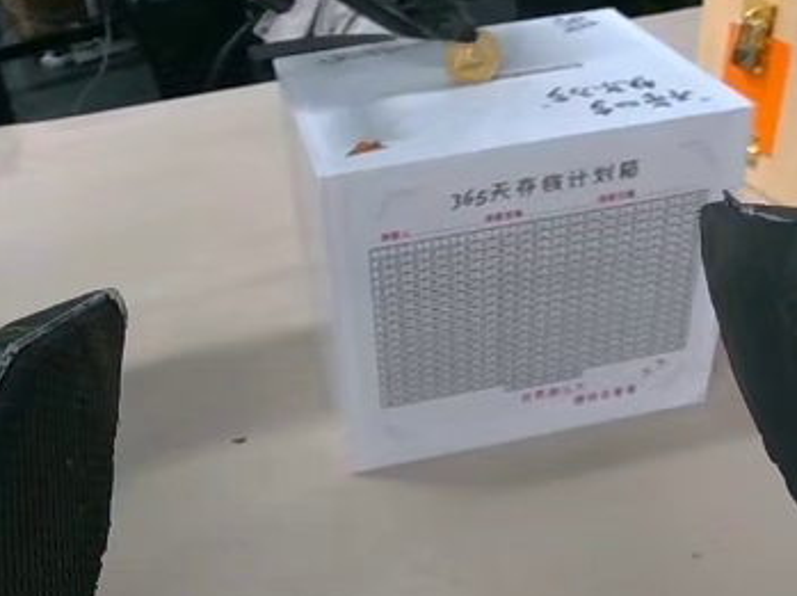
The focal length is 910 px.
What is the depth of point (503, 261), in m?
0.341
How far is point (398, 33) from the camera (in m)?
0.384
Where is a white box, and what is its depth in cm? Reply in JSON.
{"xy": [508, 229], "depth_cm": 33.5}
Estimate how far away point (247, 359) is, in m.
0.450
